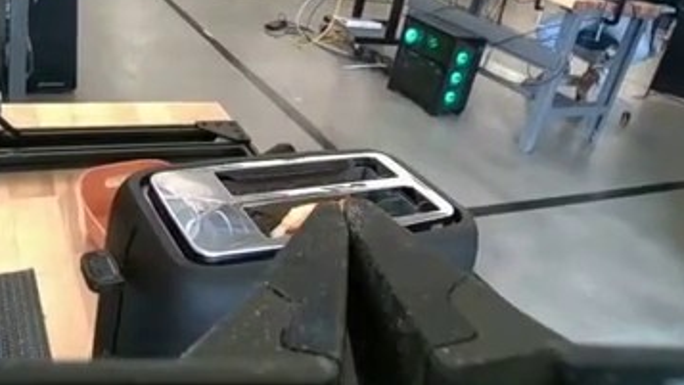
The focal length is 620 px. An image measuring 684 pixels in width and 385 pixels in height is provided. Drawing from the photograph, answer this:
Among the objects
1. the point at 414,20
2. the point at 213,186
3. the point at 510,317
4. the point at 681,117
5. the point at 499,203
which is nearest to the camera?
the point at 510,317

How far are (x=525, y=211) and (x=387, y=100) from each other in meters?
1.18

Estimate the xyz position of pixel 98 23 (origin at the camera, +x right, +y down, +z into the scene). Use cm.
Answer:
(-154.2, -106.5, 372.5)

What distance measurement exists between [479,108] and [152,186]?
358.7 centimetres

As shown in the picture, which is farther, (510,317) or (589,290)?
(589,290)

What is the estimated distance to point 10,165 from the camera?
66.8 cm

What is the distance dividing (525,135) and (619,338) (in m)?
1.48

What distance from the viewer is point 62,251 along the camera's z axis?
575 millimetres

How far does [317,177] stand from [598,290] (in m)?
2.13

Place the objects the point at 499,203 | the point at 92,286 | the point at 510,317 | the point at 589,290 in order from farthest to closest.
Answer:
the point at 499,203
the point at 589,290
the point at 92,286
the point at 510,317

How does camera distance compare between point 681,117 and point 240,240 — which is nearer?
point 240,240

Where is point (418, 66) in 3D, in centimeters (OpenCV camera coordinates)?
(43.8, -73.8, 362.7)

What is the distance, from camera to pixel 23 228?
0.59 metres

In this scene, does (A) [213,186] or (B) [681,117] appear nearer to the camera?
(A) [213,186]

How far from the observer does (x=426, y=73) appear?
3.58 metres

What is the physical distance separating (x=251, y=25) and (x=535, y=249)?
8.921ft

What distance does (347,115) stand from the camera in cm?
328.7

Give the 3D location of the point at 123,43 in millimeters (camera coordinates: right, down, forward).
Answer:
(-1305, -890, 3539)

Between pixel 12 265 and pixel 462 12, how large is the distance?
3.51 meters

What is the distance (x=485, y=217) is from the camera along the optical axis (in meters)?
2.64

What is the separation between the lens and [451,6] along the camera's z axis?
375.8 centimetres

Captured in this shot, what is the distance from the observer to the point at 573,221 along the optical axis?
2776 mm

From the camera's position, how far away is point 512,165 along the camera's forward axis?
315.0cm
